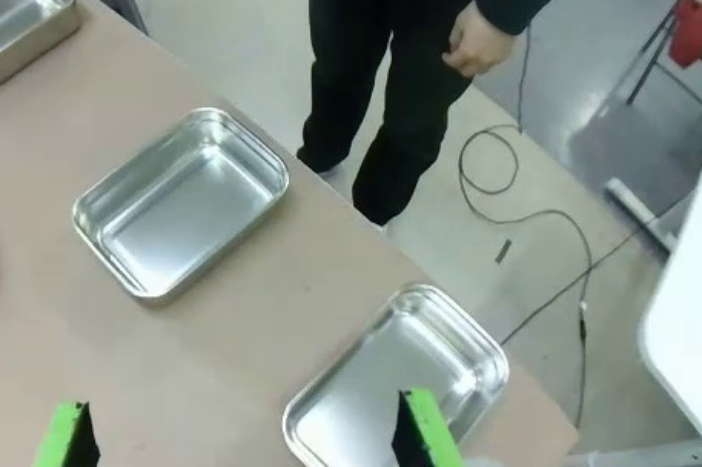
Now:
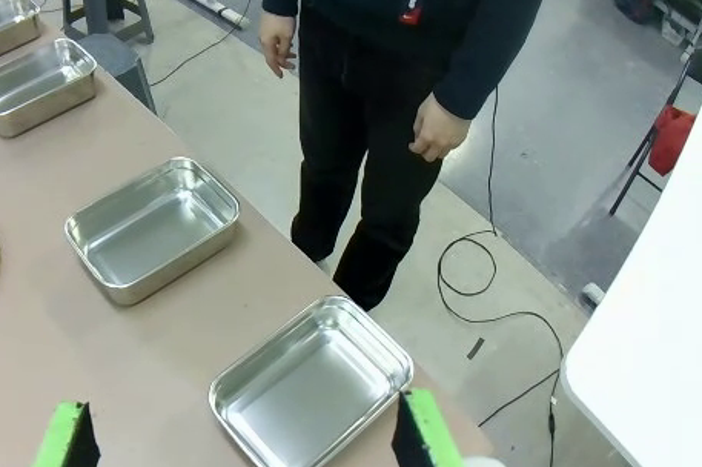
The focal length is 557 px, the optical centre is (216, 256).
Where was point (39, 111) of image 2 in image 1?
[15, 57]
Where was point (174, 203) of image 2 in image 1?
[199, 162]
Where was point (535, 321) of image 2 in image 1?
[560, 220]
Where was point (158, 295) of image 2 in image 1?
[197, 287]
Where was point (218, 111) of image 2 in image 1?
[207, 5]
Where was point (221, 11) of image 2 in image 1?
out of view
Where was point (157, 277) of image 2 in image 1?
[196, 271]
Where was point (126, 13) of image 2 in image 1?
out of view
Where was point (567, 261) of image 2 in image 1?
[589, 155]
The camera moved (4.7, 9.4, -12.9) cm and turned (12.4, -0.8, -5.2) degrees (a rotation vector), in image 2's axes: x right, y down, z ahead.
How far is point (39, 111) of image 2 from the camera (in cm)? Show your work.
Same point in image 1: (15, 57)
Lens distortion: too large to triangulate
Depth by eye ~ 78.2 cm
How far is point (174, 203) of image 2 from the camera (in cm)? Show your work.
Same point in image 1: (199, 162)
Lens distortion: small
Corrected for the turn = (199, 162) rotated by (-12.4, 0.8, 5.2) degrees = (210, 283)
Parallax in y = 283 - 203 = 80 px
Pixels from centre = 283 - 256 = 27 px
Depth = (focal length * move down - pixels from centre * move ahead) / parallax = (557 * 9.4 - 27 * (-12.9)) / 80 = (5235.8 - (-348.3)) / 80 = 5584.1 / 80 = 69.8 cm
